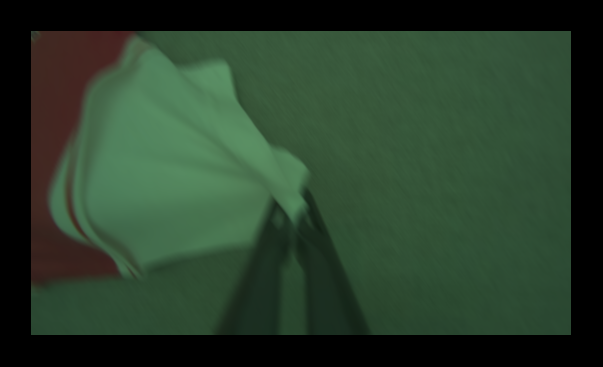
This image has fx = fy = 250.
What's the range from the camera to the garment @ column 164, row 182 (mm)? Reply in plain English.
Estimated at 130 mm.
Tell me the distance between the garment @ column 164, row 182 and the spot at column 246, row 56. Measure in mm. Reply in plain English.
I get 95 mm.
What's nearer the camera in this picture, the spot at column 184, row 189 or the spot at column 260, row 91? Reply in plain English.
Closer: the spot at column 184, row 189
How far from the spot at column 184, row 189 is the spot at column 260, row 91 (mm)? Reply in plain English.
About 75 mm, straight-line.
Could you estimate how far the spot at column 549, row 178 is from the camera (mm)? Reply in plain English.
Approximately 146 mm.
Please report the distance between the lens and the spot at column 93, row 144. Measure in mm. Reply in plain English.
Depth: 131 mm.
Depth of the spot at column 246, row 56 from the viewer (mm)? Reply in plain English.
The spot at column 246, row 56 sits about 154 mm away.
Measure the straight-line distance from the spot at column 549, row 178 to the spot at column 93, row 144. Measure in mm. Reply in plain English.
About 266 mm, straight-line.
